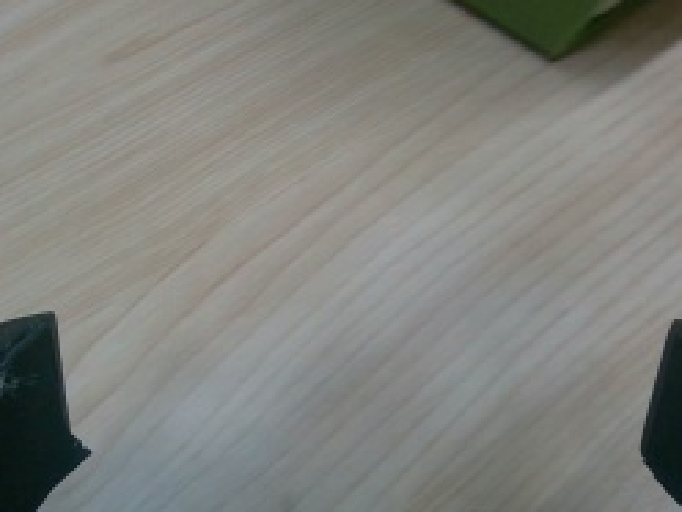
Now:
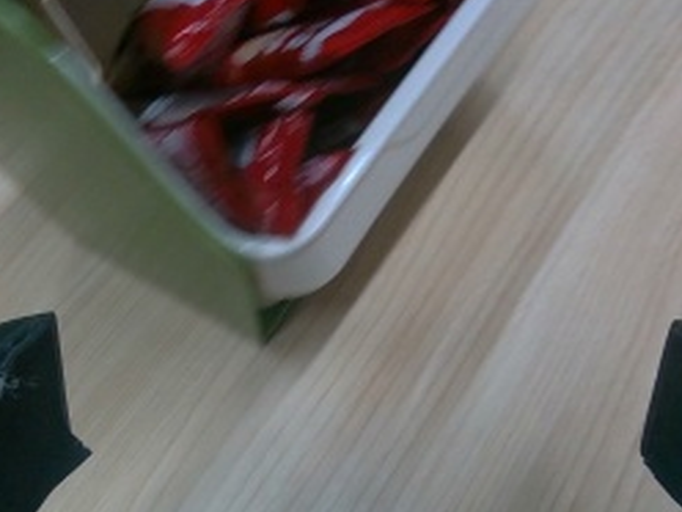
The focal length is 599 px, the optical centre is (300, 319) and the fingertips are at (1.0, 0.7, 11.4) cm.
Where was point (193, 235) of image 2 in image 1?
out of view
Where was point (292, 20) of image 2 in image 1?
out of view
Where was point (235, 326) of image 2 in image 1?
[517, 36]
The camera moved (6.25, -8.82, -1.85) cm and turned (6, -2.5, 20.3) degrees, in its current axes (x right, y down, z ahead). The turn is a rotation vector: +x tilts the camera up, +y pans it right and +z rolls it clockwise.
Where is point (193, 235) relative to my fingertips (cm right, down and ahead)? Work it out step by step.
In image 1: out of view, so can't triangulate
Depth by eye ≈ 13.7 cm
Right of the camera = (x − centre x) × depth ÷ focal length = (193 − 300) × 13.7 ÷ 599 = -2.4 cm
Down from the camera = (y − centre y) × depth ÷ focal length = (235 − 319) × 13.7 ÷ 599 = -1.9 cm
Offset = (right, down, depth) − fingertips = (-2.4, -1.9, 13.7) − (1.0, 0.7, 11.4) = (-3.4, -2.6, 2.3) cm
Between the fingers? no
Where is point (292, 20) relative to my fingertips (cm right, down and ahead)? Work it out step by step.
In image 1: out of view, so can't triangulate
Depth by eye ≈ 15.5 cm
Right of the camera = (x − centre x) × depth ÷ focal length = (292 − 300) × 15.5 ÷ 599 = -0.2 cm
Down from the camera = (y − centre y) × depth ÷ focal length = (20 − 319) × 15.5 ÷ 599 = -7.7 cm
Offset = (right, down, depth) − fingertips = (-0.2, -7.7, 15.5) − (1.0, 0.7, 11.4) = (-1.2, -8.4, 4.1) cm
Between the fingers? no
